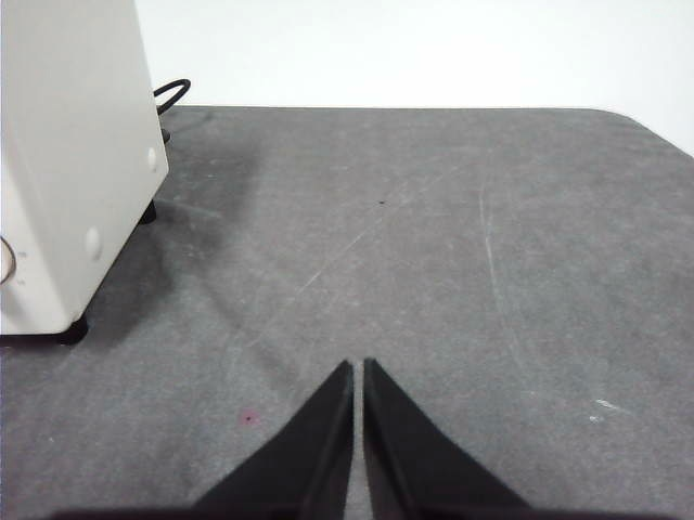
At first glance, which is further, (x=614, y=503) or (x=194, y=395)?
(x=194, y=395)

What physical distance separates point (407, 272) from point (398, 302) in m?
0.037

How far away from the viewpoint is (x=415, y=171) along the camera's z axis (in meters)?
0.512

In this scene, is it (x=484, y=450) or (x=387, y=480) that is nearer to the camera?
(x=387, y=480)

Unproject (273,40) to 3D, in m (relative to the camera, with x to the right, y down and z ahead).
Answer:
(-0.106, -0.282, 0.635)

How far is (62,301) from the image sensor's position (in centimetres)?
25.0

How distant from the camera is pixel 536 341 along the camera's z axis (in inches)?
11.99

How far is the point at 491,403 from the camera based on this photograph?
264 millimetres

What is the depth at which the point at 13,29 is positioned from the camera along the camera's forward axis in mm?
207

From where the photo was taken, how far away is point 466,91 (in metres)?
0.688

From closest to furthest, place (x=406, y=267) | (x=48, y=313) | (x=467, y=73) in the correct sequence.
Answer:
(x=48, y=313)
(x=406, y=267)
(x=467, y=73)

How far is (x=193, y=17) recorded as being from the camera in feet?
2.012

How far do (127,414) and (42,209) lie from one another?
0.109m

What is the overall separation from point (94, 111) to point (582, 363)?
1.050 feet

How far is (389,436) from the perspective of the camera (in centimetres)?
8.4

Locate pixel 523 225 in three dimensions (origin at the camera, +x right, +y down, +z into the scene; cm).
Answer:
(14.5, -2.8, 42.4)

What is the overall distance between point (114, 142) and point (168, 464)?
19.9cm
